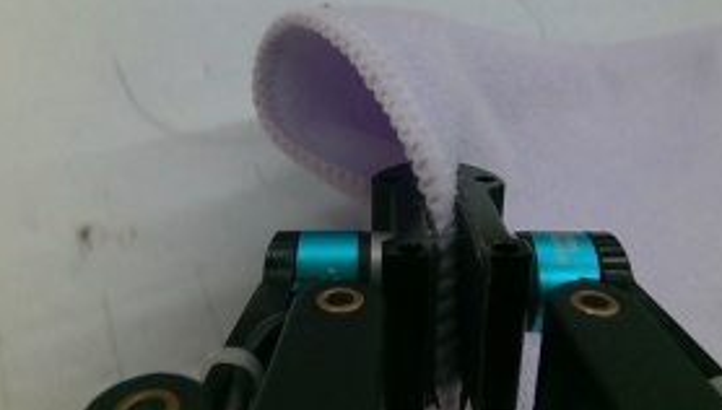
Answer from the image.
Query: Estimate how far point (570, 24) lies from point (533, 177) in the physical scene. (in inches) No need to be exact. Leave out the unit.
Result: 3
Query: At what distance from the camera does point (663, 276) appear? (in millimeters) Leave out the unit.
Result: 149
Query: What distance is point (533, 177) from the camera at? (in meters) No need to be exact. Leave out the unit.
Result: 0.16
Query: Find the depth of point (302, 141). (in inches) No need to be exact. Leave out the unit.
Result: 5
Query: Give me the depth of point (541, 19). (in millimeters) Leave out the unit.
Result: 204
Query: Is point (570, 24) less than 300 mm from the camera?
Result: yes
